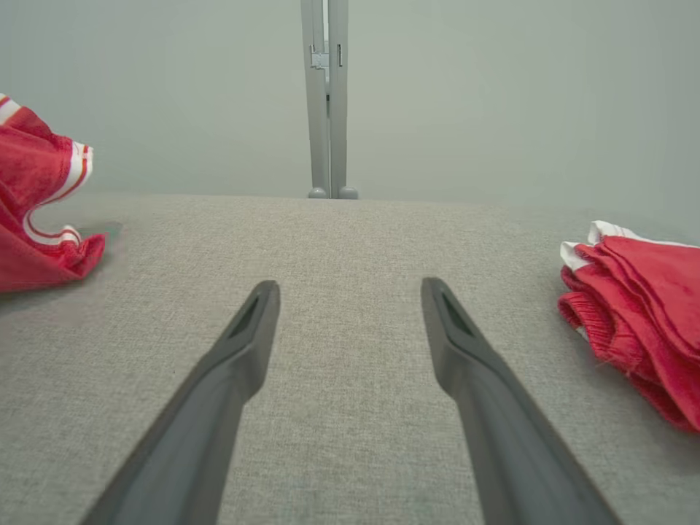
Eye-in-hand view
[request] Please estimate how far the spot at (103, 88) lies from the spot at (181, 202). Measure in cm.
[reply] Around 41.4 centimeters
[request] What distance separates the spot at (341, 224) from the camera? Measure in cm.
[reply] Around 34.2 centimeters
[request] If I'm looking through this camera, how far away is the spot at (103, 88)? Measure in cm.
[reply] Around 60.3 centimeters
[request] How far back from the lens is the spot at (616, 147)? Measure in cm.
[reply] Around 66.4 centimeters
[request] Which sits further from the lens, the spot at (89, 30) or the spot at (181, 202)?
[reply] The spot at (89, 30)
